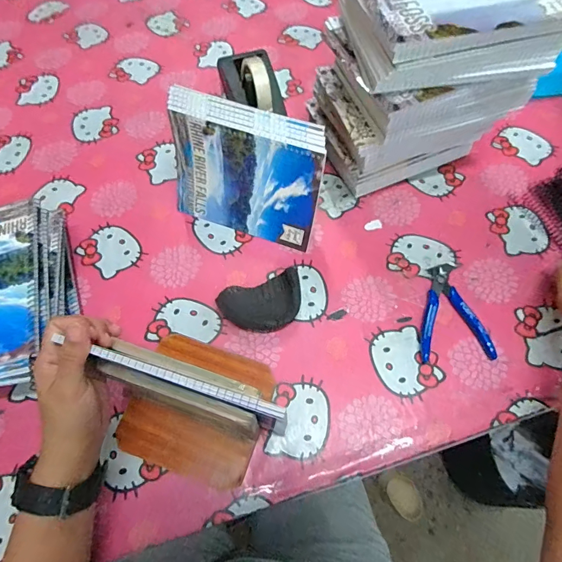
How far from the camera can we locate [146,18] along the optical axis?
2.529 ft

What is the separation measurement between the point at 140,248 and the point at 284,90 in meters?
0.380

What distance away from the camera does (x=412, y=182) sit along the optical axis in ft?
1.868

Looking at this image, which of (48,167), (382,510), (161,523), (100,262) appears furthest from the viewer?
(382,510)

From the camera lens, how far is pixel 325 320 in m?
0.473

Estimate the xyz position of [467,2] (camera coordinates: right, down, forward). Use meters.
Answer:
(0.182, -0.271, 0.372)

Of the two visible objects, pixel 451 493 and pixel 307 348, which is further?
pixel 451 493

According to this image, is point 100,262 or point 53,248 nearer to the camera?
point 53,248

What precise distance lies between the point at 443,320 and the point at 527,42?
11.87 inches

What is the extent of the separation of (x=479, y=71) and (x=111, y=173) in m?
0.505

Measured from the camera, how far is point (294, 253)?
517mm

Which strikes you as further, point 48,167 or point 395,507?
point 395,507

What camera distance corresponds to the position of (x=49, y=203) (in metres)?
0.559

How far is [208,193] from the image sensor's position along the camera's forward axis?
522 millimetres

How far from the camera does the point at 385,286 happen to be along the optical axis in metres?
0.492

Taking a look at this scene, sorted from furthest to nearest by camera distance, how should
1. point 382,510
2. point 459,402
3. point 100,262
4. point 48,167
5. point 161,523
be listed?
point 382,510 → point 48,167 → point 100,262 → point 459,402 → point 161,523

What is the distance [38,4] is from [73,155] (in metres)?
0.477

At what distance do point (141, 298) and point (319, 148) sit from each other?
0.287 metres

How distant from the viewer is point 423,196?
21.90 inches

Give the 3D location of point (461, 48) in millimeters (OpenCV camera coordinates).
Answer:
(171, -220, 361)

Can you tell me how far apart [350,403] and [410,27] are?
0.382 meters

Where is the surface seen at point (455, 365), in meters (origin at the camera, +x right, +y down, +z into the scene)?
(0.205, 0.100, 0.447)

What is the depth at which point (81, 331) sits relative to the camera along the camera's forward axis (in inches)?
11.65
